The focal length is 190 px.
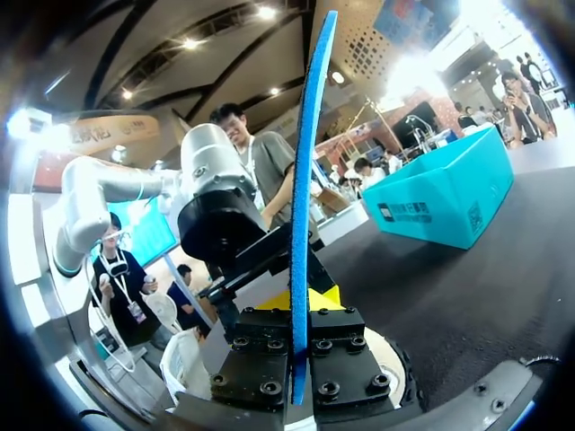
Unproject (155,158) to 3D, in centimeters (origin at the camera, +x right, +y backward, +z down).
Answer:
(-361.2, -350.6, -155.9)

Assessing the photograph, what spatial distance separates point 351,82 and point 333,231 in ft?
20.93

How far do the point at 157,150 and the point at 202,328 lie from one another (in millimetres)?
4375

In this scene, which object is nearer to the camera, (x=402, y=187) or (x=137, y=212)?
(x=402, y=187)

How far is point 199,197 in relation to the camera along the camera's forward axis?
14.0cm

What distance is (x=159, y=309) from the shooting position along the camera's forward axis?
1109mm

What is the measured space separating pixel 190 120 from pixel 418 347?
6803 mm

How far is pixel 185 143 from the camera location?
268 millimetres

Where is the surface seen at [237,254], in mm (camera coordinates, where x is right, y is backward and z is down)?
(-64, -184, 34)

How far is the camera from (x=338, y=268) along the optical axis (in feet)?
1.64

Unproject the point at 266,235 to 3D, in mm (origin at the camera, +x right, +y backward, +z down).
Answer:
(-34, -184, 15)

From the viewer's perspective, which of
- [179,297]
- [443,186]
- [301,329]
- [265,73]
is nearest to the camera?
[301,329]

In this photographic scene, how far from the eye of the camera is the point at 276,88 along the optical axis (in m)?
5.45

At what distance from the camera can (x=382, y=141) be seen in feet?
18.32

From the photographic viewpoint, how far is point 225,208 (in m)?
0.14

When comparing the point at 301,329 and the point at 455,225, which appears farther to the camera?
the point at 455,225

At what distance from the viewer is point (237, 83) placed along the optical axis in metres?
4.50

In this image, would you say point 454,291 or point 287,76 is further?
point 287,76

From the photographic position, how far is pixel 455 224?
233 millimetres

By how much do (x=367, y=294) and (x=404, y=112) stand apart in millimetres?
6727

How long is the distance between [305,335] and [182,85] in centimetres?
626.7

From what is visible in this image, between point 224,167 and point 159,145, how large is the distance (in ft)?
17.32

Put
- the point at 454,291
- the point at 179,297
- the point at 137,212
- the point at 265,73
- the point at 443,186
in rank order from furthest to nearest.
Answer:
the point at 265,73, the point at 179,297, the point at 137,212, the point at 443,186, the point at 454,291
